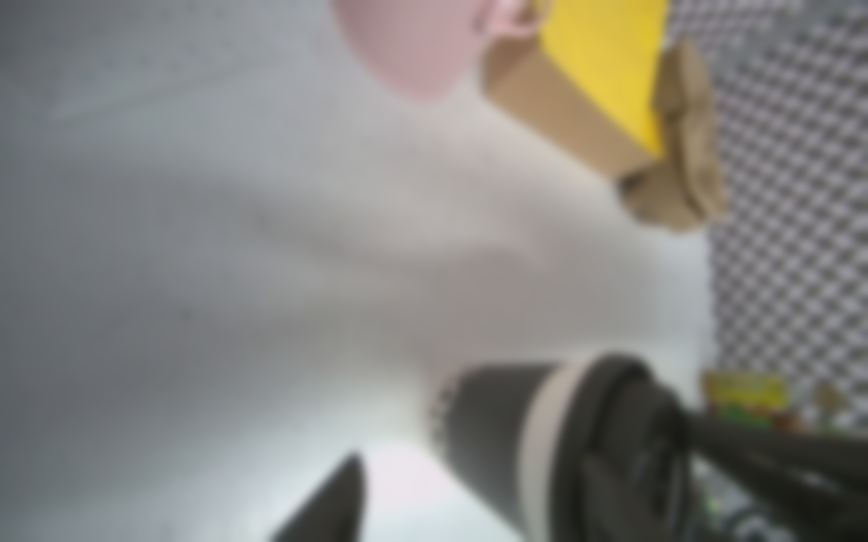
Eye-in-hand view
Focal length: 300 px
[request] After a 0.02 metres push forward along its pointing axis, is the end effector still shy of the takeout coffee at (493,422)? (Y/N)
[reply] Y
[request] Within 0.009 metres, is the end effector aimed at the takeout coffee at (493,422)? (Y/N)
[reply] N
